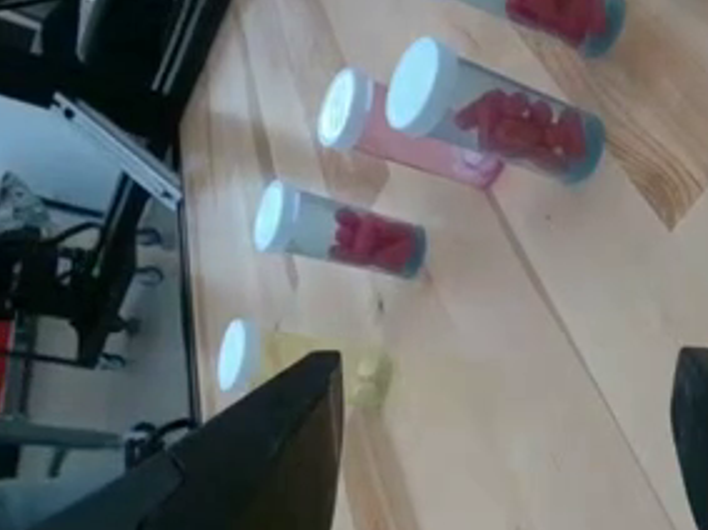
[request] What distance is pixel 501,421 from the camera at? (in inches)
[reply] 9.9 in
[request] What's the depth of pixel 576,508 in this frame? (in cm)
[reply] 21.5 cm
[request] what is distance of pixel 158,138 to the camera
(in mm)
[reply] 813 mm
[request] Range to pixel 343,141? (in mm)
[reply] 261 mm
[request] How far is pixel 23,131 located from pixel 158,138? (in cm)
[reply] 430.2 cm
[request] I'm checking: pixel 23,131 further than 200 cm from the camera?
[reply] yes
